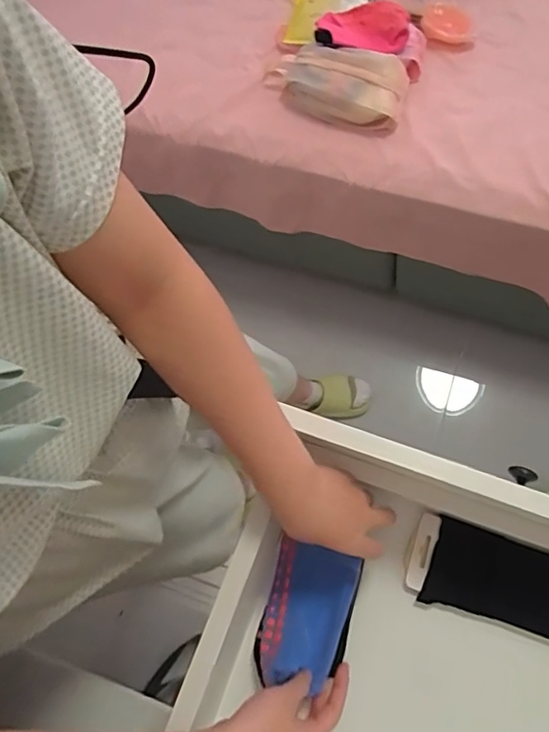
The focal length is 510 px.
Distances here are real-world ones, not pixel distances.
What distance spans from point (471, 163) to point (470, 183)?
46 millimetres

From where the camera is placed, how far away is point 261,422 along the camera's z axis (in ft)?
1.365

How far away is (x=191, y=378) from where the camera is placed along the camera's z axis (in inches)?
15.37

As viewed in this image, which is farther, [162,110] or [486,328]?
[486,328]

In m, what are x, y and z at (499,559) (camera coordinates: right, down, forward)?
(0.240, 0.199, 0.543)

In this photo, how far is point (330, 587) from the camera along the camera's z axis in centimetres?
54.9

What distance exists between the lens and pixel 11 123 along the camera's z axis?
0.745 ft

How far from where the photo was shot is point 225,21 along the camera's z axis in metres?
1.039

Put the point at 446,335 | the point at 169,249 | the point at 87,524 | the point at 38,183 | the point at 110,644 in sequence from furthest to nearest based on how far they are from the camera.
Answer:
the point at 446,335 > the point at 110,644 > the point at 87,524 > the point at 169,249 > the point at 38,183

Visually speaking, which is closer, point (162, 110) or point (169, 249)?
point (169, 249)

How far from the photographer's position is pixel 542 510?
0.412 m

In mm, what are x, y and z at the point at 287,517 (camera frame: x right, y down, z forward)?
(17, 119, 458)

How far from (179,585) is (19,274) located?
3.698ft

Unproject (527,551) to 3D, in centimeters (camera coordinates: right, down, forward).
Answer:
(27.0, 19.2, 53.9)

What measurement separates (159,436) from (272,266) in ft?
3.240

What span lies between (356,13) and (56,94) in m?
0.876

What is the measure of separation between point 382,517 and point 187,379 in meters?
0.240

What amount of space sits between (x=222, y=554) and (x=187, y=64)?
0.930m

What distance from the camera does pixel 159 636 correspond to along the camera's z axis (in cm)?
119.0

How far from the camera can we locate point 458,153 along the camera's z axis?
0.860 m

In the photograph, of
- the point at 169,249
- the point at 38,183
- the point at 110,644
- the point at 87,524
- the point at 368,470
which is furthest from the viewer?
the point at 110,644

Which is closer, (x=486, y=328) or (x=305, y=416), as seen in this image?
(x=305, y=416)

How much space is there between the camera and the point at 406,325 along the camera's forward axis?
4.589ft
